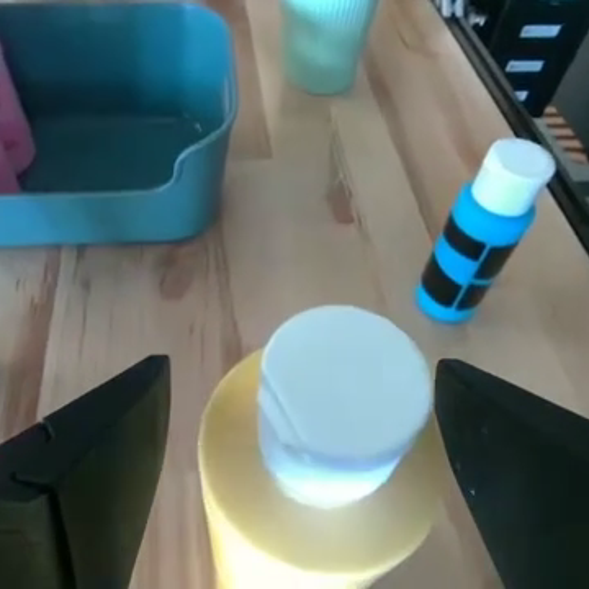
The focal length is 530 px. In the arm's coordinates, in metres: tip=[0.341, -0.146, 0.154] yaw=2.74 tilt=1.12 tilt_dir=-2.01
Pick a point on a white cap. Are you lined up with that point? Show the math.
White cap: pixel (337, 398)
Where the gripper would land, going straight down: (304, 391)
Offset right in the picture ≈ 0.001 m
Offset up in the picture ≈ -0.019 m
Picture right, in the arm's axes = (cos(yaw), sin(yaw)) = (cos(2.74), sin(2.74)) = (-0.920, 0.391)
Picture up, in the arm's axes = (-sin(yaw), cos(yaw)) = (-0.391, -0.920)
Move = offset right × picture right + offset up × picture up = 0.001 × (-0.920, 0.391) + (-0.019) × (-0.391, -0.920) = (0.007, 0.018) m
New position = tip + move = (0.341, -0.146) + (0.007, 0.018) = (0.348, -0.128) m
Distance to move = √(0.007² + 0.018²) = 0.019 m
Lined up (within 0.02 m)? 0.019 < 0.02, so yes
